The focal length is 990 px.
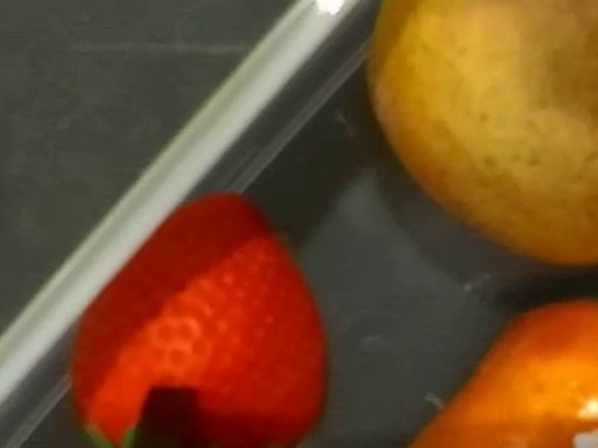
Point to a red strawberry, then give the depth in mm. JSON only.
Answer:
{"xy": [218, 313], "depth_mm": 158}

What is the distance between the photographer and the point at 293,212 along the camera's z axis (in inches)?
7.75

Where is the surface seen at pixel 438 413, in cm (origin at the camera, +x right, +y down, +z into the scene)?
(2.9, 4.0, 20.6)

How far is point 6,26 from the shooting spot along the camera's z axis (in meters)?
0.189

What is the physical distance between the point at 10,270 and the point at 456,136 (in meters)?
0.093

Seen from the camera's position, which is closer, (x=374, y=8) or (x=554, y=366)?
(x=554, y=366)

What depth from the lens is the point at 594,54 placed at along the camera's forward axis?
142 mm

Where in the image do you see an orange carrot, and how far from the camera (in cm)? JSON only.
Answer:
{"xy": [555, 435], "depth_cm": 16.9}

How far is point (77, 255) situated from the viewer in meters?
0.191

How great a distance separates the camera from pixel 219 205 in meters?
0.172

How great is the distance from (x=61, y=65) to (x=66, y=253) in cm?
3.6

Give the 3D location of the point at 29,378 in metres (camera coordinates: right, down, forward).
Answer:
(-0.054, 0.031, 0.195)

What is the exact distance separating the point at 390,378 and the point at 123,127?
74 millimetres

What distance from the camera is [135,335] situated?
157 millimetres

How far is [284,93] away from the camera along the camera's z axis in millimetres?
194

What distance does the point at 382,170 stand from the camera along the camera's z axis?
0.649ft

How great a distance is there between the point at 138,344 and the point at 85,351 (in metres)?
0.010

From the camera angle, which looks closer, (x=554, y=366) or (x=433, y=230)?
(x=554, y=366)
